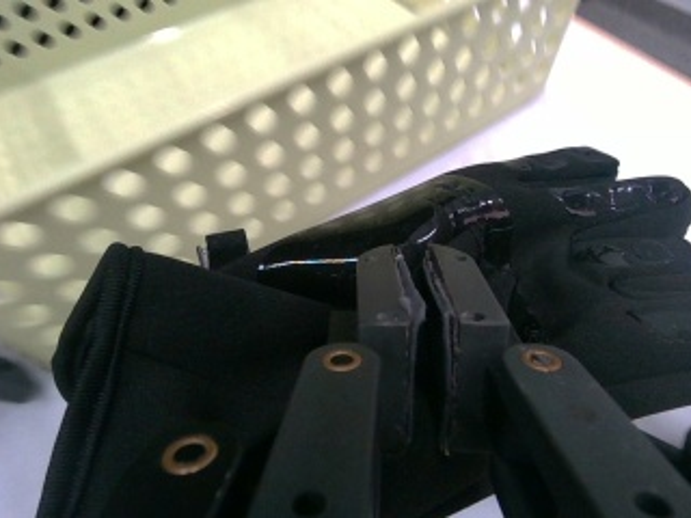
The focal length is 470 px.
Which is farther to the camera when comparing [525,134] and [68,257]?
[525,134]

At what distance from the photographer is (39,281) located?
0.145 m

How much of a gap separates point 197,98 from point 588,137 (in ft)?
0.694

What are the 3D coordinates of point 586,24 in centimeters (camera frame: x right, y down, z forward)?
(15.0, -14.6, 28.2)

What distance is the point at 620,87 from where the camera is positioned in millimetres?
250

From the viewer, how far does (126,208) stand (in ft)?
0.472

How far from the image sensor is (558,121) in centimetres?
23.8

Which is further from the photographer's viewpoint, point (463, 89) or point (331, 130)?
point (463, 89)

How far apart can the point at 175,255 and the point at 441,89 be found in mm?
124

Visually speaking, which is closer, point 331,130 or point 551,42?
point 331,130

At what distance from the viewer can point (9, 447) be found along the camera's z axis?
0.168 m

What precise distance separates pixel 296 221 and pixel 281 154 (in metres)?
0.040

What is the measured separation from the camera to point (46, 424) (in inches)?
6.76

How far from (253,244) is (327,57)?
8.0 cm

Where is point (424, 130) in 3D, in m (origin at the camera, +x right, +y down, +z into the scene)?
(0.035, -0.057, 0.206)

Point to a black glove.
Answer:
(564,260)

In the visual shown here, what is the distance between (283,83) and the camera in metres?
0.143

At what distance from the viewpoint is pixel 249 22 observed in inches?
11.95
